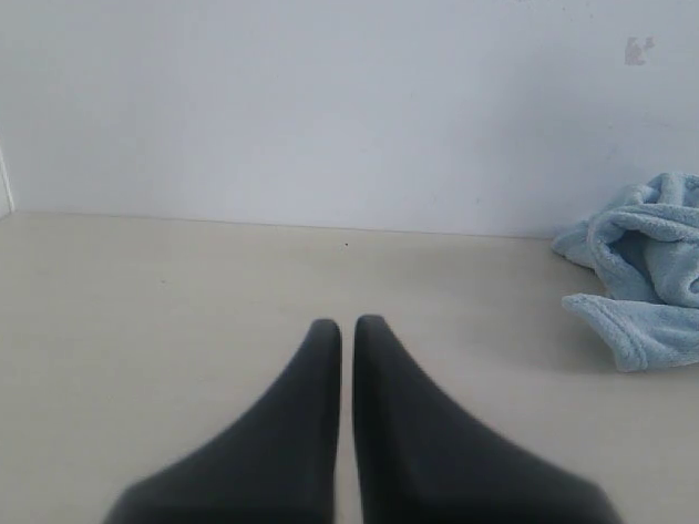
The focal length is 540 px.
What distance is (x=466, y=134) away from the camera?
643mm

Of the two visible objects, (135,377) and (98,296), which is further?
(98,296)

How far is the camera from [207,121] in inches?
25.40

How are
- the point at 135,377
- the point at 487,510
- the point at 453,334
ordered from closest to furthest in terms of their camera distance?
the point at 487,510, the point at 135,377, the point at 453,334

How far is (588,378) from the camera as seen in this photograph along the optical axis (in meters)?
0.455

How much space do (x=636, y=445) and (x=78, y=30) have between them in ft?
2.190

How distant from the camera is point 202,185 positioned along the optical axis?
27.00 inches

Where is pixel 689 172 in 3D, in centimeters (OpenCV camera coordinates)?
(40.7, -10.8, 65.7)

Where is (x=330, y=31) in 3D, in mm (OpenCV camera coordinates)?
(-21, -254, 592)

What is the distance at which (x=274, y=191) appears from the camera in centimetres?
68.6

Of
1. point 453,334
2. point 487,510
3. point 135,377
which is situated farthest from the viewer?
point 453,334

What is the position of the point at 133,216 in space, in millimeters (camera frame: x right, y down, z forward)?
(-281, -59, 709)

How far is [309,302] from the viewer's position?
539 millimetres

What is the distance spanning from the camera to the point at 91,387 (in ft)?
1.387

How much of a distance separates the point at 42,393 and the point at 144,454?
0.355 feet

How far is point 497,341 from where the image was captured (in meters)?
0.495

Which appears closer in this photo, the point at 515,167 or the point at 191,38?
the point at 191,38

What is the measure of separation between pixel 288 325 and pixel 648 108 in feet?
1.560

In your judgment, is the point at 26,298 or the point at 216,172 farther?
the point at 216,172

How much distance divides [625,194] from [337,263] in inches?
13.01

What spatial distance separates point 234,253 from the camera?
631 millimetres

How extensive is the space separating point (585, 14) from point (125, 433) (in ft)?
1.934

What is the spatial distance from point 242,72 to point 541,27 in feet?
1.094
